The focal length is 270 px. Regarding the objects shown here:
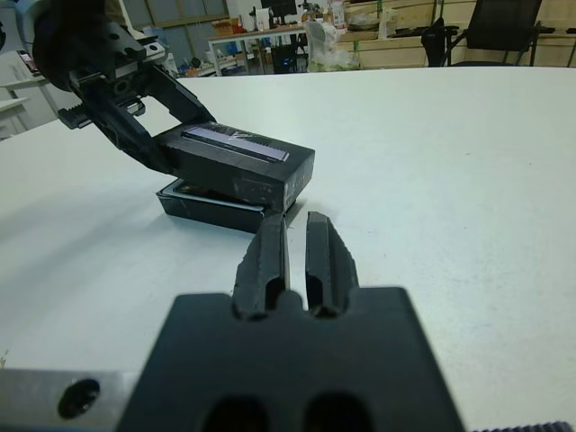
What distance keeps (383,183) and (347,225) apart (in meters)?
0.067

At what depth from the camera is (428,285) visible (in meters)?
0.145

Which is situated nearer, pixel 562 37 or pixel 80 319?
pixel 80 319

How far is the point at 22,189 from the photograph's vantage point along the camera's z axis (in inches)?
13.02

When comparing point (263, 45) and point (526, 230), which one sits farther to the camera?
point (263, 45)

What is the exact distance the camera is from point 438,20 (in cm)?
212.7

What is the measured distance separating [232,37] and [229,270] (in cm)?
369.8

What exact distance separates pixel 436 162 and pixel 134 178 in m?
0.323

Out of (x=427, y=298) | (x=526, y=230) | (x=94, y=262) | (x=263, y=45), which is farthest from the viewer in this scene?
(x=263, y=45)

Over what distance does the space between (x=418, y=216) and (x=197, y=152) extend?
0.167m

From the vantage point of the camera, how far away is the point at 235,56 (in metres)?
3.767

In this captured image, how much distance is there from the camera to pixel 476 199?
0.199m

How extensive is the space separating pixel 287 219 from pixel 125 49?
0.177m

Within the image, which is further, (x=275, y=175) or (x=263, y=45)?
(x=263, y=45)

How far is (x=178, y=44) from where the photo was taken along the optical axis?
3767 mm

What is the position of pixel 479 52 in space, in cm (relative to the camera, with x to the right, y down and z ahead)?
(141.5, -138.8, 204.1)

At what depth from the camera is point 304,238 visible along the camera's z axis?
0.620 ft

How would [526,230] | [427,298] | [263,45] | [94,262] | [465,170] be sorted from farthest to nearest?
[263,45] → [465,170] → [94,262] → [526,230] → [427,298]

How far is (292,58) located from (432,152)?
3931 mm

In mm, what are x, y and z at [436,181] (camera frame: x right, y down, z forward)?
(117, -42, 224)

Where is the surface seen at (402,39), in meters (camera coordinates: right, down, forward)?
(0.863, -1.570, 2.169)

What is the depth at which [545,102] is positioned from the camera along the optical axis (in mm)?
339

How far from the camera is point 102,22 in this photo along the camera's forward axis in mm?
196
